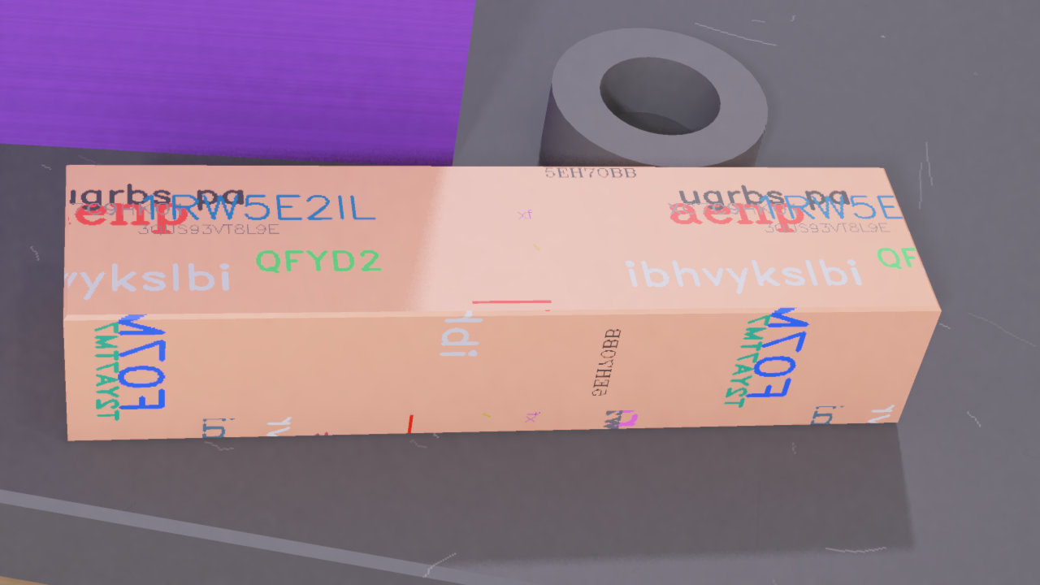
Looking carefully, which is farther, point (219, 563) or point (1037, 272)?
point (1037, 272)

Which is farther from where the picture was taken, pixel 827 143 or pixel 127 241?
pixel 827 143

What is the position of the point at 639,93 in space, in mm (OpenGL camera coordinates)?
(32, 54, -546)

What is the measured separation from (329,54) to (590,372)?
0.355 ft

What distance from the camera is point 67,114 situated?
1.652 ft

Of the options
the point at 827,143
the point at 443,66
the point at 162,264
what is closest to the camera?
the point at 162,264

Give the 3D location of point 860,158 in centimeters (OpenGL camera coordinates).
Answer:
(9.2, 3.6, -54.9)

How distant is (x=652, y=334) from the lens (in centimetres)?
44.5

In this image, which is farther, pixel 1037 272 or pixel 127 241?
pixel 1037 272

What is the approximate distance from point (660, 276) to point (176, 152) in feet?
0.459

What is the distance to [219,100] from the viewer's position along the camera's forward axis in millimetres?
503

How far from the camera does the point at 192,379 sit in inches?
17.08

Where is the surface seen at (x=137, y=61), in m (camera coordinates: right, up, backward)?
(-0.093, 0.056, -0.493)

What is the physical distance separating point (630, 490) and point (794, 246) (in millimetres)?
67

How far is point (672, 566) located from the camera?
44.0cm

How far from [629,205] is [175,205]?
10.3 cm

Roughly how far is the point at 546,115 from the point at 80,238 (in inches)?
5.73

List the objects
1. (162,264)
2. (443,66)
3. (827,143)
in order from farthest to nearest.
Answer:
1. (827,143)
2. (443,66)
3. (162,264)

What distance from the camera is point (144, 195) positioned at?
44.4cm

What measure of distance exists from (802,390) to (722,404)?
0.74 inches

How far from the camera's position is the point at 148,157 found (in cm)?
51.2

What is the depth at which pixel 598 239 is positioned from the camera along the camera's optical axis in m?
0.454

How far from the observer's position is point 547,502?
0.448 m
